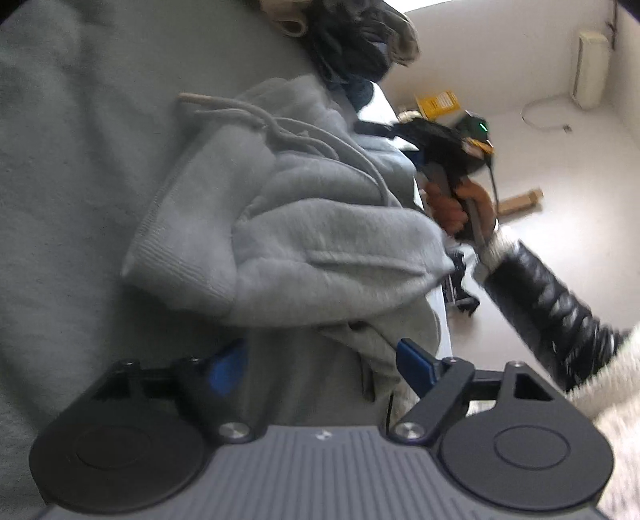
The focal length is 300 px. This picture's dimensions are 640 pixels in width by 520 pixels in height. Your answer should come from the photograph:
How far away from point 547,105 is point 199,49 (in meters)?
3.155

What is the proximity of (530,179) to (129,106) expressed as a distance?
2.639m

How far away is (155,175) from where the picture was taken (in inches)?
4.73

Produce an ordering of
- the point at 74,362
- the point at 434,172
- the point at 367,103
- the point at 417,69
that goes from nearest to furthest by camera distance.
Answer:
1. the point at 74,362
2. the point at 434,172
3. the point at 367,103
4. the point at 417,69

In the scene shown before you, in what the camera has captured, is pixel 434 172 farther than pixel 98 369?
Yes

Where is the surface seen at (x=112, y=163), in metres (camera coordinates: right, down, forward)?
(-0.091, -0.049, 0.099)

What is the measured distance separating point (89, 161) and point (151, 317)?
2.84 inches

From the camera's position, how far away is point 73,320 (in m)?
0.079

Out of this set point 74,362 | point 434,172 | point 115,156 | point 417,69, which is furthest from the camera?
point 417,69

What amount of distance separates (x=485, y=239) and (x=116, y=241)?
42.4 cm

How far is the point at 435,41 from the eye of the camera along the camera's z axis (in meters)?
1.481

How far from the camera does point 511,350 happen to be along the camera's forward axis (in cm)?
178.8

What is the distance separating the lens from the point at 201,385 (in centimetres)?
7.7

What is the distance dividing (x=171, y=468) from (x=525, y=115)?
10.229 feet

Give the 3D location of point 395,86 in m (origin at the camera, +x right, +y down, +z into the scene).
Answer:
(0.546, -1.416, 1.854)

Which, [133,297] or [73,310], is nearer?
[73,310]

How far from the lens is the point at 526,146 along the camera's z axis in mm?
1961

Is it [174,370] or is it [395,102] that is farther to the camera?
[395,102]

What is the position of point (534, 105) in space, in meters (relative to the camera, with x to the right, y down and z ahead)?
(1.997, -1.612, 1.933)

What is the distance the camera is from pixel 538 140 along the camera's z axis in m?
1.908

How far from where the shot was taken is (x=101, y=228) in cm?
9.5

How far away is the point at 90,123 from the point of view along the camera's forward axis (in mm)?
87
